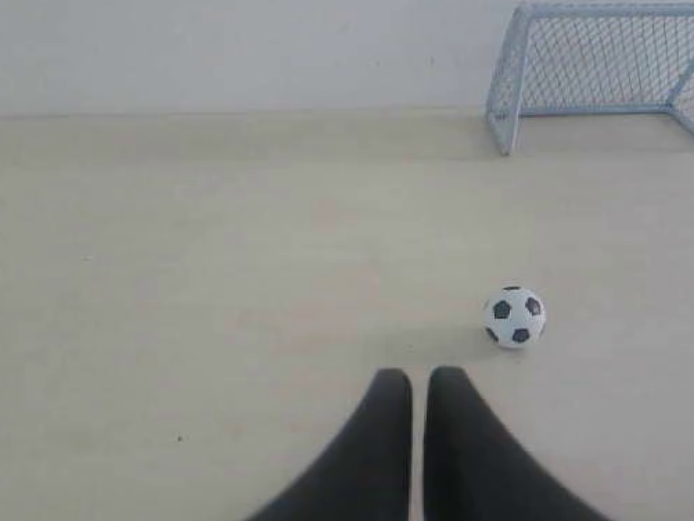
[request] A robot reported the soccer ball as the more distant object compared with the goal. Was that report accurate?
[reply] no
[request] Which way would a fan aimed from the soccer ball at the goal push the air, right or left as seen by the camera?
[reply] right
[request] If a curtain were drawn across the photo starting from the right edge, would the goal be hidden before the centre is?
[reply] yes
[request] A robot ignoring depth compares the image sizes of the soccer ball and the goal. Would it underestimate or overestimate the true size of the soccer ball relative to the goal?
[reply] overestimate
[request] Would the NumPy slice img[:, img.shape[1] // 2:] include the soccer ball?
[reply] yes
